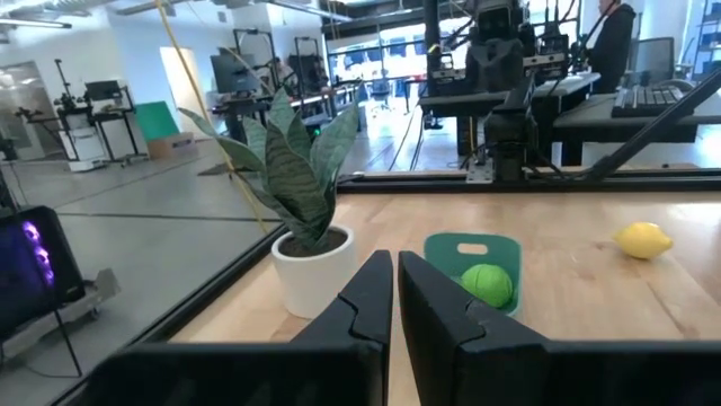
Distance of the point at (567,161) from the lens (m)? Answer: The depth is 1.03 m.
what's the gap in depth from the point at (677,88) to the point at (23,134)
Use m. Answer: Just about 3.78 m.
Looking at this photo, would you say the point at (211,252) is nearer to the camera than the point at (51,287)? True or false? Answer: False
